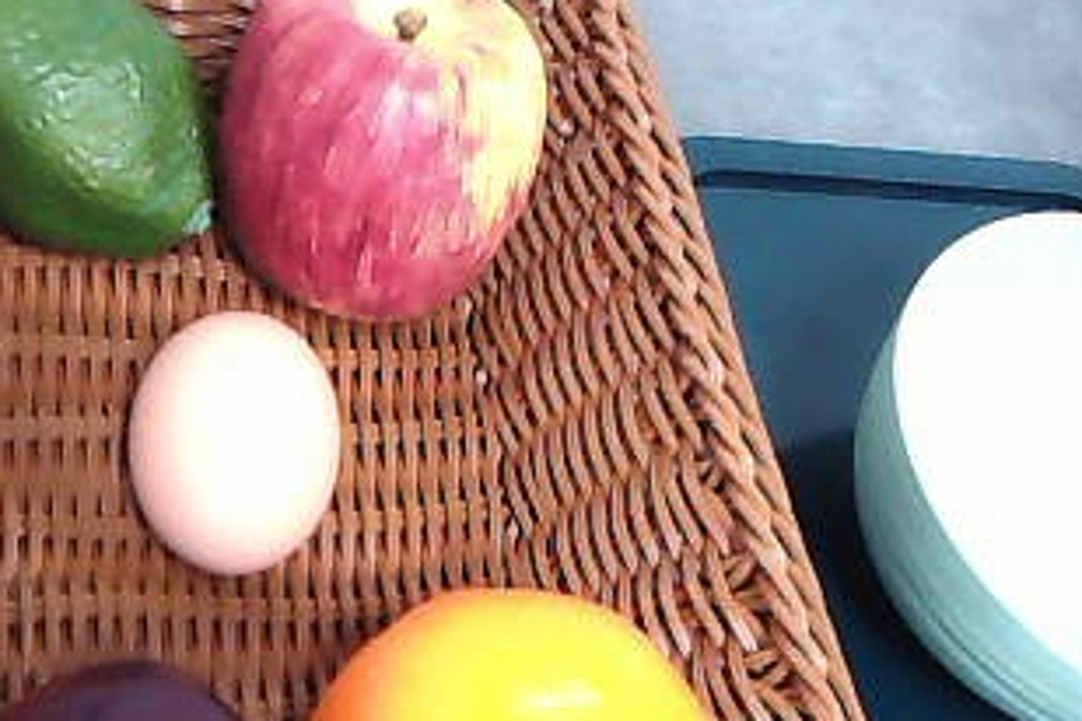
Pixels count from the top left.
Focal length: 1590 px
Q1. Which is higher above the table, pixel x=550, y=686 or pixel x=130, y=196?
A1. pixel x=550, y=686

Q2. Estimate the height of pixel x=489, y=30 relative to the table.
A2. 8.1 cm

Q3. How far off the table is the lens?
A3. 30.6 cm

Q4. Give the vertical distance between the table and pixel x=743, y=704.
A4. 5.2 cm

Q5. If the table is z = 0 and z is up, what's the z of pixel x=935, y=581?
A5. 4.4 cm

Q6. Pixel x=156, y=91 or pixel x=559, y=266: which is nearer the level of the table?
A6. pixel x=559, y=266

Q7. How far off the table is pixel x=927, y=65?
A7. 0.0 cm

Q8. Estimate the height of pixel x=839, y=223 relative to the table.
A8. 0.0 cm

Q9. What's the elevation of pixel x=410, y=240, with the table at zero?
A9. 5.7 cm

